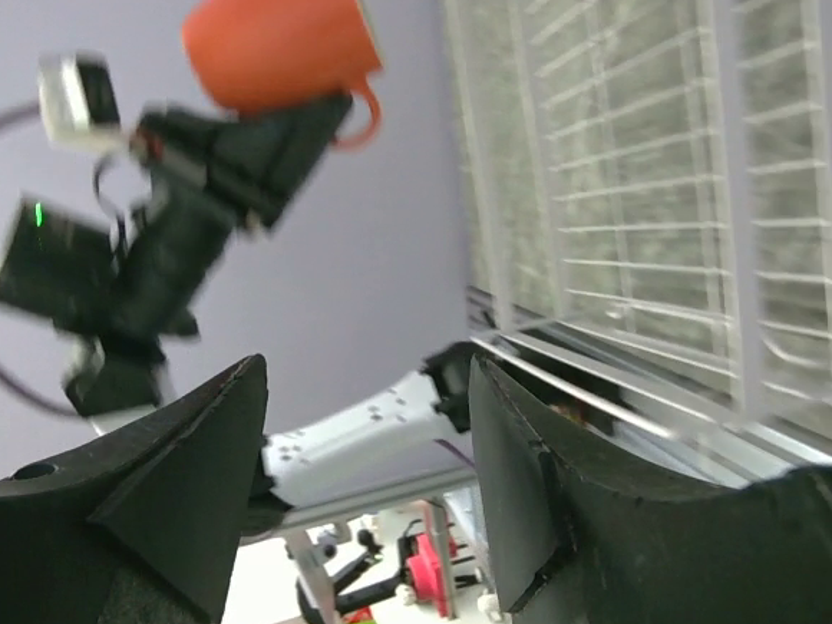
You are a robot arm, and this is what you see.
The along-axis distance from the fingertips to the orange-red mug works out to 23 cm.
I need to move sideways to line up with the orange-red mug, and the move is 6 cm to the left.
